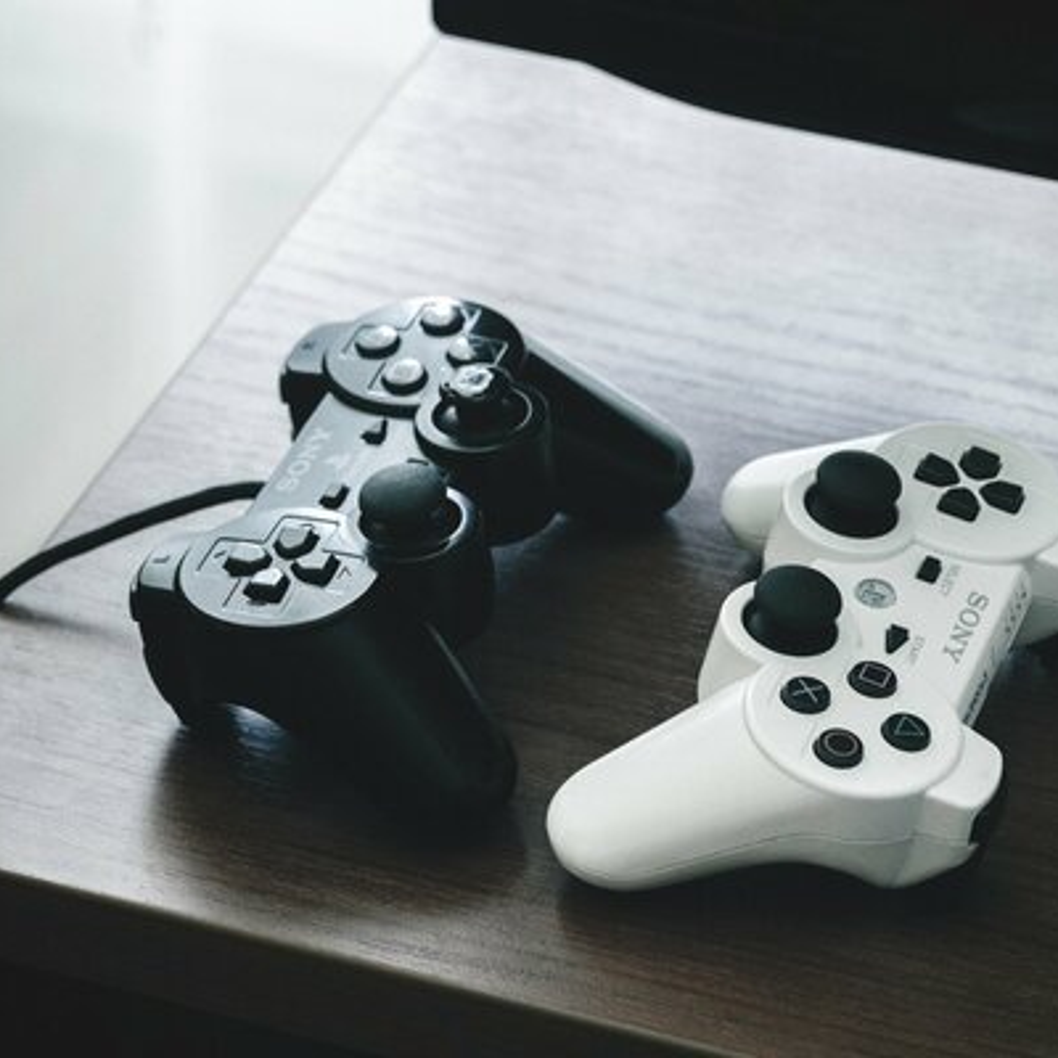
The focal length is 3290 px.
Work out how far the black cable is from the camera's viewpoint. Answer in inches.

35.1 inches.

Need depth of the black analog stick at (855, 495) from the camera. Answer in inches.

33.7 inches.

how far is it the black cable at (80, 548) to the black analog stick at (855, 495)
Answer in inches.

8.3 inches.

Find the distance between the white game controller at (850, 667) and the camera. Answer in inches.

32.3 inches.

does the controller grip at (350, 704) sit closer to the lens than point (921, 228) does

Yes.

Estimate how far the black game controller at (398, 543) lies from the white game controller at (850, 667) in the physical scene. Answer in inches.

4.6 inches.

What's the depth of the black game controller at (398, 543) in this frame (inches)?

32.2 inches.

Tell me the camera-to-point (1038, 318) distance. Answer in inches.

39.8 inches.

